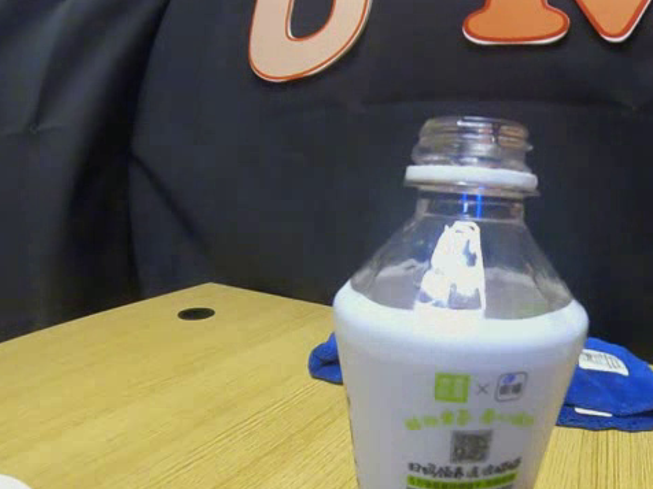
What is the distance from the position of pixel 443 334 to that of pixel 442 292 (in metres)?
0.01

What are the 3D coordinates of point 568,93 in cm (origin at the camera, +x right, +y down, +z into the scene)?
(22.2, -18.1, 36.6)

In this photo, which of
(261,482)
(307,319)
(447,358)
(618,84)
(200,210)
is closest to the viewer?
(447,358)

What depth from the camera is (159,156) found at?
2.768ft

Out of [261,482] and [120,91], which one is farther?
[120,91]

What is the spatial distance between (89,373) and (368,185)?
16.35 inches

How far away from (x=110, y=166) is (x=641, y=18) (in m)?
0.93

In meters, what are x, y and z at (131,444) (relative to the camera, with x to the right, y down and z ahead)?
(-0.169, 0.166, 0.296)

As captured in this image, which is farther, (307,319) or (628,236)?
(307,319)

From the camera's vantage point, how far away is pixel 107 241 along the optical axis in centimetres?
86.2

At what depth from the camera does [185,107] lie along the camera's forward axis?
0.77m

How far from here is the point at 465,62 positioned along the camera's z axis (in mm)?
434

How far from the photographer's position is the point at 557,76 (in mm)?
370

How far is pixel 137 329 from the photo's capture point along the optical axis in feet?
1.91

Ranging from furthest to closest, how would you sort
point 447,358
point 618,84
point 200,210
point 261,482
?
point 200,210
point 618,84
point 261,482
point 447,358

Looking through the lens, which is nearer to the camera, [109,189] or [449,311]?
[449,311]

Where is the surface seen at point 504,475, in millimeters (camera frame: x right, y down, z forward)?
(38, 59, 80)

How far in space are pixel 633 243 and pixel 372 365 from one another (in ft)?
1.28

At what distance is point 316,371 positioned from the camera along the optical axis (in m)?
0.40

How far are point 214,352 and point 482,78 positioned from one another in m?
0.45

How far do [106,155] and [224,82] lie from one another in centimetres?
33.3

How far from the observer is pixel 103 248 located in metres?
0.85

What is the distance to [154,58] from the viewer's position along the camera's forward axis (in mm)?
846
